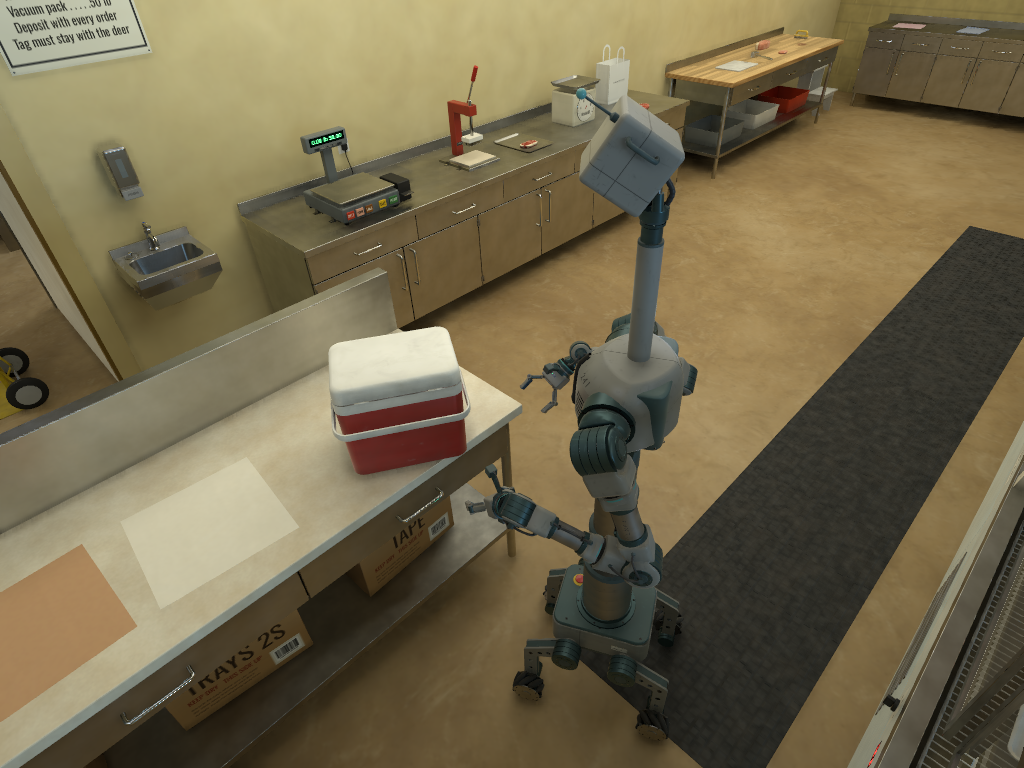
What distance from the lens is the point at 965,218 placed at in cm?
510.0

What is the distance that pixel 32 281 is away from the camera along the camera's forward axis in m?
4.850

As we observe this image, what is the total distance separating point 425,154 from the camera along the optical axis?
4.211m

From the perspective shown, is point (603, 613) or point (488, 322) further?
point (488, 322)

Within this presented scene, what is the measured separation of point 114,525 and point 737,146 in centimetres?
613.2

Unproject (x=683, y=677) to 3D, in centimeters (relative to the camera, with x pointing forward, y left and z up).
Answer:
(222.3, -62.8, -107.4)

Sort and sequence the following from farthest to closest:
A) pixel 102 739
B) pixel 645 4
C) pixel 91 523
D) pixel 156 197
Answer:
pixel 645 4, pixel 156 197, pixel 91 523, pixel 102 739

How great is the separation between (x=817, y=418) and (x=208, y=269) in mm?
3312

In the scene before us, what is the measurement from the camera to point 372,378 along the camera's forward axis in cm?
169.8

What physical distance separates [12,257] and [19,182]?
323.4 cm

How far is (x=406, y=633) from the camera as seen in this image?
240.2 cm

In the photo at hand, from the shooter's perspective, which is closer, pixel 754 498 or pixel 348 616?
pixel 348 616

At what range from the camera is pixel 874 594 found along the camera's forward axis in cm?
245.6

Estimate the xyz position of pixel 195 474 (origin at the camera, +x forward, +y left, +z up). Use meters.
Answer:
(1.905, 0.993, -0.284)

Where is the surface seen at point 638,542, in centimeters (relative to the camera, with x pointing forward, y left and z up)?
(136.4, -28.4, -35.6)

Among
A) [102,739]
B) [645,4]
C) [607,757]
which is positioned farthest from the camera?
[645,4]

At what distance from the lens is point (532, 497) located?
291.9 cm

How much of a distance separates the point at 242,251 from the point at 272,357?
5.841 ft

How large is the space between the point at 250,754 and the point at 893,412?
3380 millimetres

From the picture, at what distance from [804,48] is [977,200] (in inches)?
95.06

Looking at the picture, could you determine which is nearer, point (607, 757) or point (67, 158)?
point (607, 757)

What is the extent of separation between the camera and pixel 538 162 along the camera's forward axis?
404.7 cm

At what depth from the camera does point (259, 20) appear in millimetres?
3152
